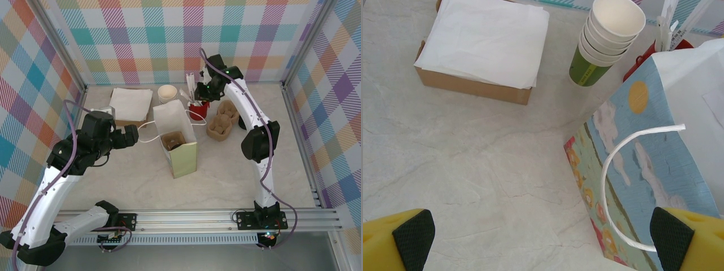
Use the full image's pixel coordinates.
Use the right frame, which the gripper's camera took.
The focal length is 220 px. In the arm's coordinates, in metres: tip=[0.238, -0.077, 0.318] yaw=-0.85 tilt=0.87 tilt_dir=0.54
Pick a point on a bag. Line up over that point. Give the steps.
Bag: pixel (656, 141)
Where the gripper would land: (503, 227)
Offset right in the picture ≈ 0.113 m
Offset up in the picture ≈ 0.065 m
Picture right, in the arm's axes = (cos(yaw), sin(yaw)) = (cos(-0.85), sin(-0.85)) = (0.660, -0.751)
Picture up, in the arm's axes = (-sin(yaw), cos(yaw)) = (0.751, 0.660)
Move = offset right × picture right + offset up × picture up = 0.113 × (0.660, -0.751) + 0.065 × (0.751, 0.660) = (0.123, -0.042) m
New position = tip + move = (0.238, -0.077) + (0.123, -0.042) = (0.361, -0.119) m
Distance to move = √(0.123² + (-0.042)²) = 0.130 m
Already lined up (within 0.02 m)? 0.130 ≥ 0.02, so no
